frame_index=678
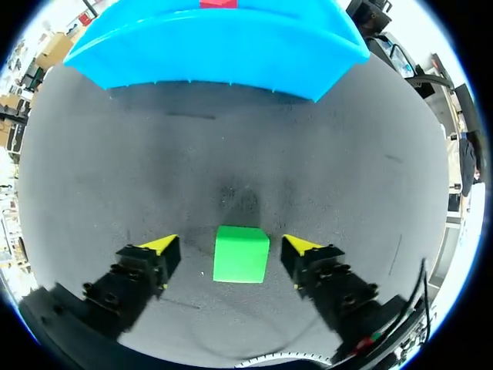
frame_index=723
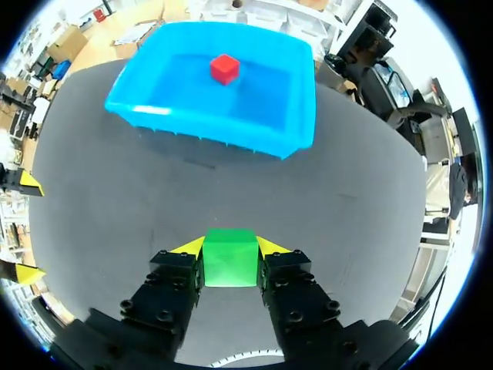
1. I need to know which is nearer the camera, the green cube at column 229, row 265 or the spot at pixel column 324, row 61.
the green cube at column 229, row 265
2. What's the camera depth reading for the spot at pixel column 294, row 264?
7.3cm
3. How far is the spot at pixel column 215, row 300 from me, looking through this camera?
17.5cm
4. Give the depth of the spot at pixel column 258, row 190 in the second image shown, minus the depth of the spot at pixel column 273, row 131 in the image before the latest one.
8.4cm
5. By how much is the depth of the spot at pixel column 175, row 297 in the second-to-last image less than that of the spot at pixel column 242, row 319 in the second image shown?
6.8cm
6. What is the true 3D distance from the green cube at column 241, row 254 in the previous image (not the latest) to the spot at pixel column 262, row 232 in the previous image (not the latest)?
2.5cm
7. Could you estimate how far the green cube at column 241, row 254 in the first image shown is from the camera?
7.8cm
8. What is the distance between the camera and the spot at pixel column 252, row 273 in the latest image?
9.1cm
